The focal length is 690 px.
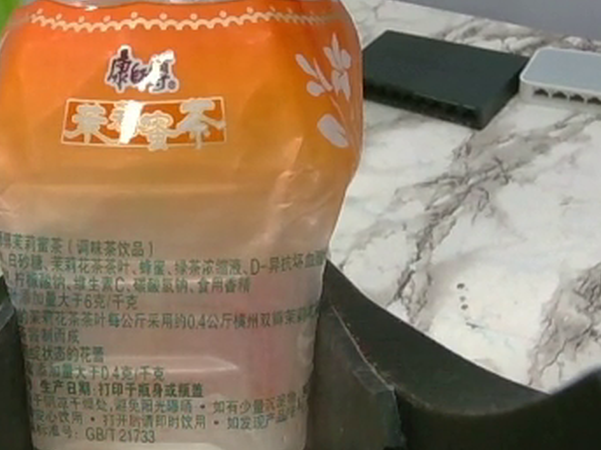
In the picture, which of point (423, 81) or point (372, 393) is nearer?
point (372, 393)

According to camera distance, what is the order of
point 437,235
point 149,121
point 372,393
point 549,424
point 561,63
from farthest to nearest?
point 561,63
point 437,235
point 149,121
point 372,393
point 549,424

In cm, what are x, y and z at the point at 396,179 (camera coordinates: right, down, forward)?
(8.1, -4.0, 60.6)

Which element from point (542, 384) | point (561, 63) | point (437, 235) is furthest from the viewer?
point (561, 63)

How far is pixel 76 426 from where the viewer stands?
0.111 meters

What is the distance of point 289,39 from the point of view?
10.4 cm

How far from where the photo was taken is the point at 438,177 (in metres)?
0.600

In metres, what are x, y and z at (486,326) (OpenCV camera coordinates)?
(0.121, 0.066, 0.480)

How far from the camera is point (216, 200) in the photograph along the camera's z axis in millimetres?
99

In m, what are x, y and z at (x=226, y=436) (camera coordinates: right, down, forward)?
(-0.012, 0.034, 0.112)

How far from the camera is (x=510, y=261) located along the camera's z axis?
52.1 cm

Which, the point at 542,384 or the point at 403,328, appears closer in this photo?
the point at 403,328

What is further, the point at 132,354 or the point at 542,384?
the point at 542,384

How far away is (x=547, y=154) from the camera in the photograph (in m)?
0.607

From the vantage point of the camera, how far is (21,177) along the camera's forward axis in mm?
99

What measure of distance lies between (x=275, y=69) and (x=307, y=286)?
0.112 feet

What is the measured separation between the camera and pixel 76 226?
0.101m

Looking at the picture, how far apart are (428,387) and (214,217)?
0.040 metres

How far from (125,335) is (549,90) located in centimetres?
61.7

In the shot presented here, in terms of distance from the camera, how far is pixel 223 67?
0.099 metres

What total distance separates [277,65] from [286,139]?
0.037 ft

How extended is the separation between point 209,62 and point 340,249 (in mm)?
453
